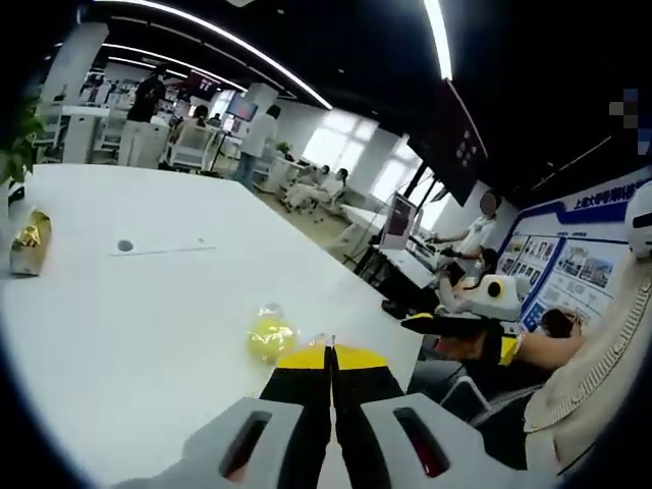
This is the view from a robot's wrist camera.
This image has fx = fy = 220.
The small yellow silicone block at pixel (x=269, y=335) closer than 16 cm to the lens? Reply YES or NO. NO
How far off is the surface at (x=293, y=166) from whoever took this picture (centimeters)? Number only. 439.7
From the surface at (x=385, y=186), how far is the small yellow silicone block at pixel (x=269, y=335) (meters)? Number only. 4.905
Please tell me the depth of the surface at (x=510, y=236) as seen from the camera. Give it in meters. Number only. 3.169
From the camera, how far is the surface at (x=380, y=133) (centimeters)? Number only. 472.6
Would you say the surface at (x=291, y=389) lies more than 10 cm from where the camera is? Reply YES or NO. NO
